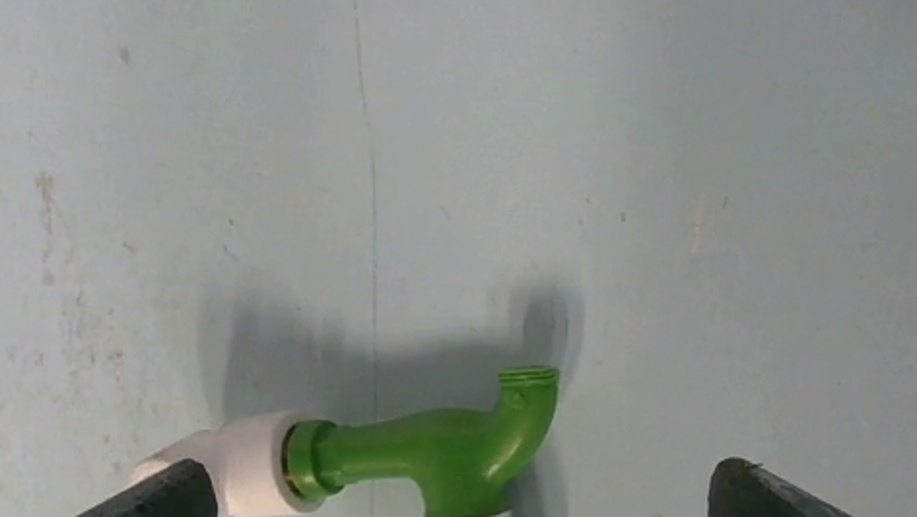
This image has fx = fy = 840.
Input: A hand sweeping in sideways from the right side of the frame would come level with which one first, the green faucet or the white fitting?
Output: The green faucet.
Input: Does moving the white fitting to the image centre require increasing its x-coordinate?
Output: Yes.
